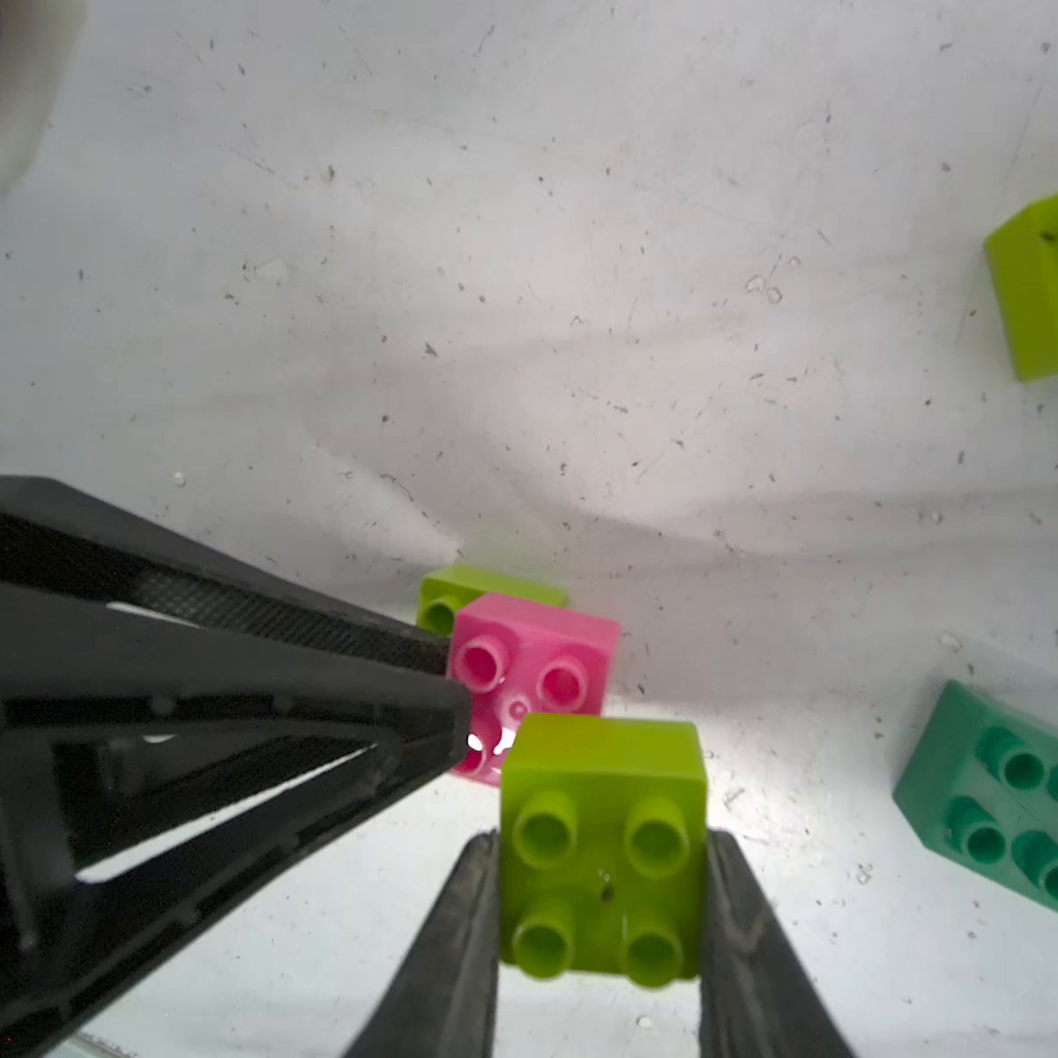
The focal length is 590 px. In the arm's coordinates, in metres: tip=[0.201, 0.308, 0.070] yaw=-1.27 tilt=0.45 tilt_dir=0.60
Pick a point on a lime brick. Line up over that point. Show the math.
Lime brick: pixel (605, 784)
Going straight down, the gripper lands at: (611, 865)
Offset right in the image ≈ 0.000 m
Offset up in the image ≈ 0.016 m
Image right, in the arm's axes = (cos(yaw), sin(yaw)) = (cos(-1.27), sin(-1.27)) = (0.296, -0.955)
Image up, in the arm's axes = (-sin(yaw), cos(yaw)) = (0.955, 0.296)
Move = offset right * image right + offset up * image up = 0.000 * (0.296, -0.955) + 0.016 * (0.955, 0.296) = (0.015, 0.005) m
Goal = tip + move = (0.201, 0.308) + (0.015, 0.005) = (0.216, 0.313) m
Distance to move = sqrt(0.015^2 + 0.005^2) = 0.016 m
Already lined up (within 0.02 m)? 0.016 < 0.02, so yes
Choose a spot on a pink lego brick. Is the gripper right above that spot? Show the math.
Pink lego brick: pixel (529, 651)
Going straight down, the gripper lands at: (611, 865)
Offset right in the image ≈ -0.019 m
Offset up in the image ≈ 0.028 m
Image right, in the arm's axes = (cos(yaw), sin(yaw)) = (cos(-1.27), sin(-1.27)) = (0.296, -0.955)
Image up, in the arm's axes = (-sin(yaw), cos(yaw)) = (0.955, 0.296)
Move = offset right * image right + offset up * image up = -0.019 * (0.296, -0.955) + 0.028 * (0.955, 0.296) = (0.021, 0.026) m
Goal = tip + move = (0.201, 0.308) + (0.021, 0.026) = (0.222, 0.334) m
Distance to move = sqrt(0.021^2 + 0.026^2) = 0.033 m
Lined up (within 0.02 m)? 0.033 >= 0.02, so no
